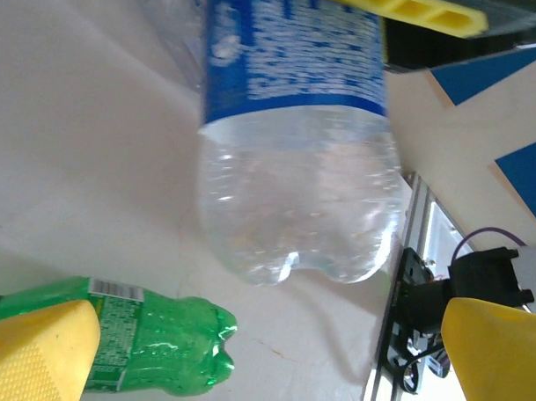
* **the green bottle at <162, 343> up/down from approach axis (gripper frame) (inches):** down by 4
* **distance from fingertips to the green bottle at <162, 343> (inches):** 5
